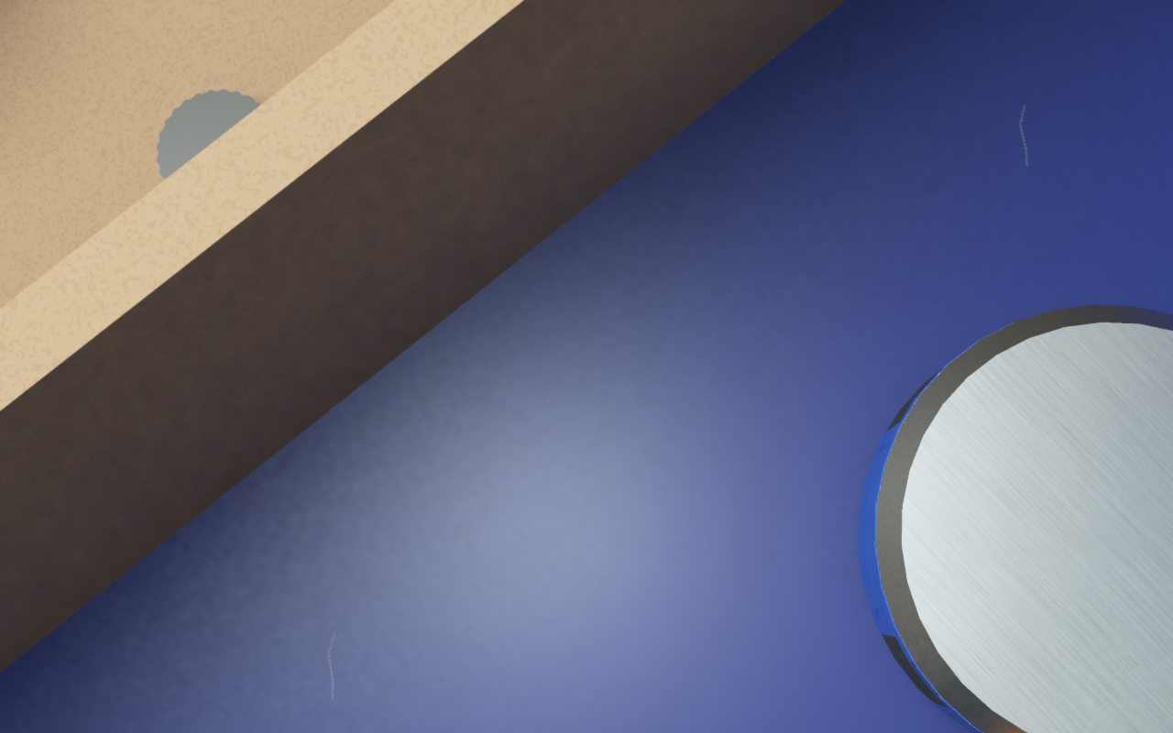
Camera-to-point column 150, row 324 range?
~21.5 centimetres.
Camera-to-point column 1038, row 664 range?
~27.5 centimetres.
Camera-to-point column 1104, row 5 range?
~32.8 centimetres.
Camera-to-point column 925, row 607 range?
~27.8 centimetres.
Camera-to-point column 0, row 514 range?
~23.8 centimetres.
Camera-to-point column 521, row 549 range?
~31.8 centimetres.
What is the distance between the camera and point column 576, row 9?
~22.5 centimetres.
